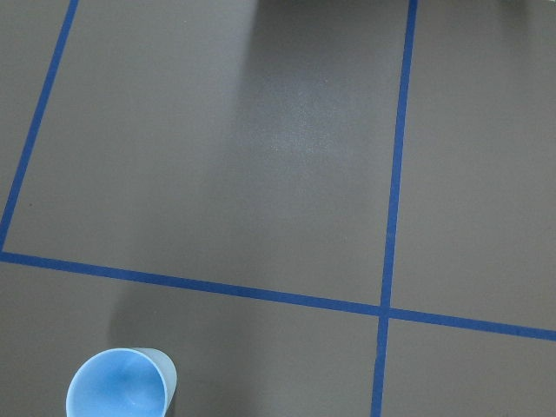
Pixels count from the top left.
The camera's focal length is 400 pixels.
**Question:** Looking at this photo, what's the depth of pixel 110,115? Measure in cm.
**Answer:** 44.3

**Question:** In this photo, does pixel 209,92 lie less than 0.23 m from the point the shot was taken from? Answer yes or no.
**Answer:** no

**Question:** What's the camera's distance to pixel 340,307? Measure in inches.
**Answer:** 16.1

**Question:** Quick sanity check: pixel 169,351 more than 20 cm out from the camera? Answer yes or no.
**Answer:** yes

